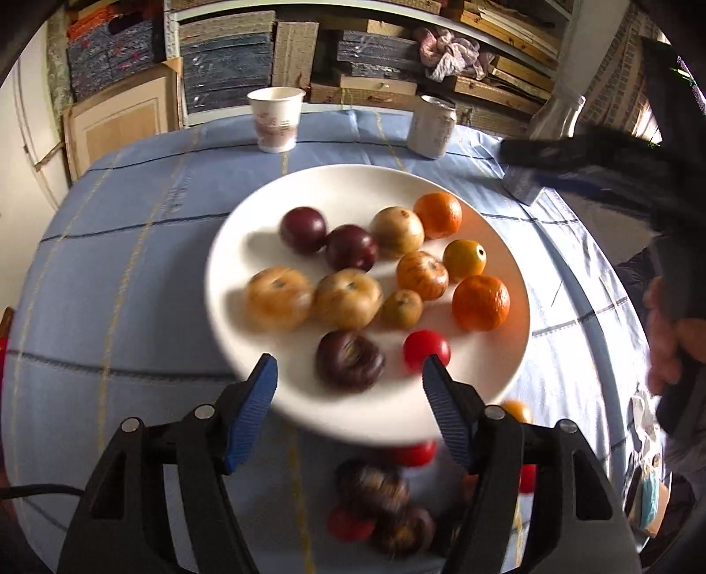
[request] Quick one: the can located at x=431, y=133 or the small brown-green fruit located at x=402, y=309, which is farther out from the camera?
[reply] can
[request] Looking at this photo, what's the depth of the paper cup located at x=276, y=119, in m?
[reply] 0.285
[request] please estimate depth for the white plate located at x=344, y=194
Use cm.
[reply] 26.0
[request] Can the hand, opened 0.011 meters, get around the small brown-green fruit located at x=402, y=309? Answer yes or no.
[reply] No
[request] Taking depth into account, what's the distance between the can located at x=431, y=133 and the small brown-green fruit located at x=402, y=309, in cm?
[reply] 29.8
